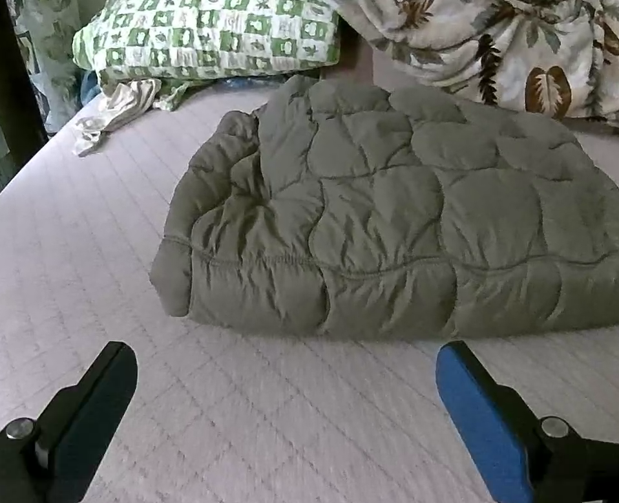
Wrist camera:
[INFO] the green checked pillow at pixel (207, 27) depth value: 61.0 cm.
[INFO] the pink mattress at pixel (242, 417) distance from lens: 27.6 cm.
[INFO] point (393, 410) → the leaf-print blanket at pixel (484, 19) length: 74.7 cm.
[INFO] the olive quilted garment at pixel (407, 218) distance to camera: 28.5 cm.
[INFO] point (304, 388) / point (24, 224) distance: 43.9 cm.
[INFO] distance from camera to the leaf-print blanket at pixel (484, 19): 64.4 cm.
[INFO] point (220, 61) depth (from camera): 65.1 cm.
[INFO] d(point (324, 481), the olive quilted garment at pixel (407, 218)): 19.8 cm.
